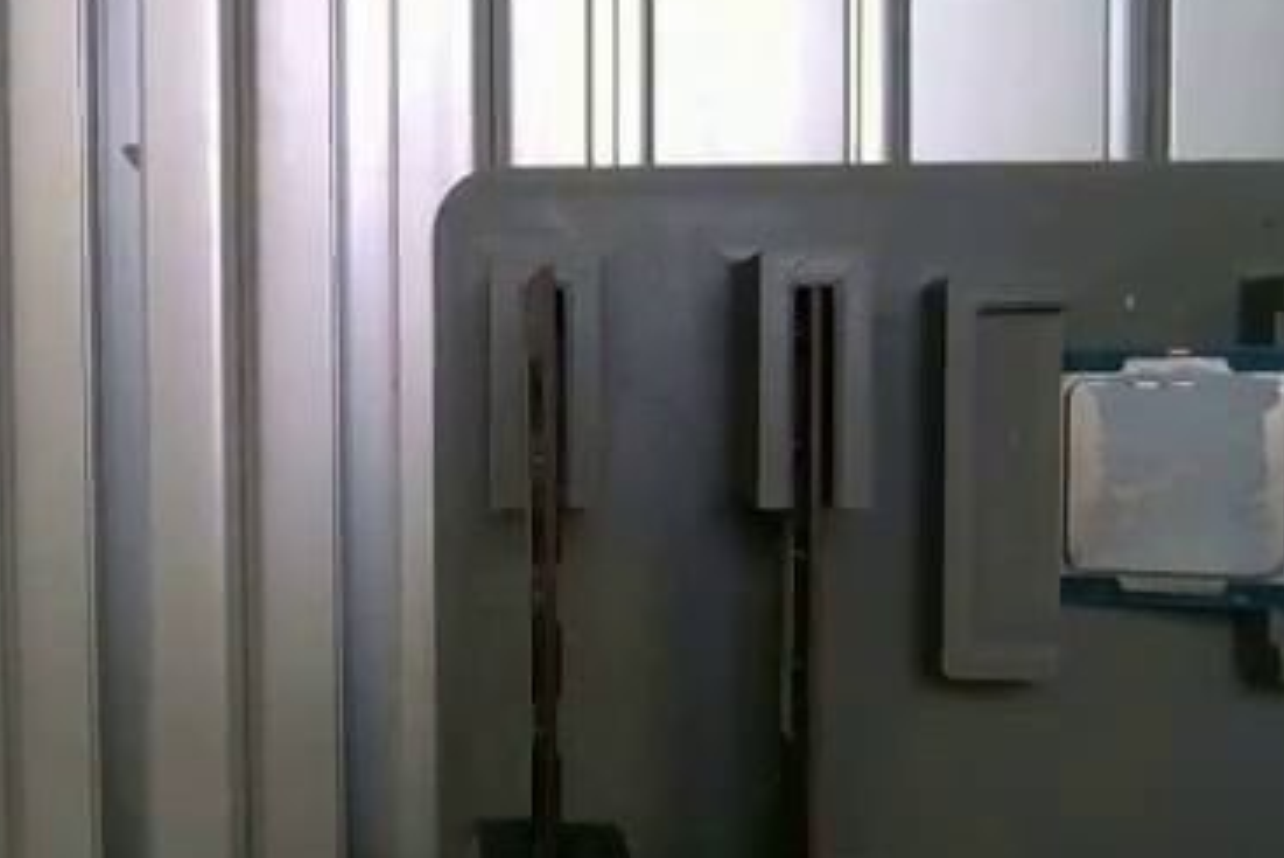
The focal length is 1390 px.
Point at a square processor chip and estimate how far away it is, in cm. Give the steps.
Location: (1194, 443)
Edges: (1191, 351), (1191, 607)
Size in pixels = 607 - 351 = 256 px
True size: about 3.7 cm
Depth = focal length * true size / size in pixels = 1390 * 3.7 / 256 = 20.1 cm
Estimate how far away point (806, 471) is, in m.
0.191
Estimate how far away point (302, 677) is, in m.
0.217
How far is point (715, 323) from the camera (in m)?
0.206
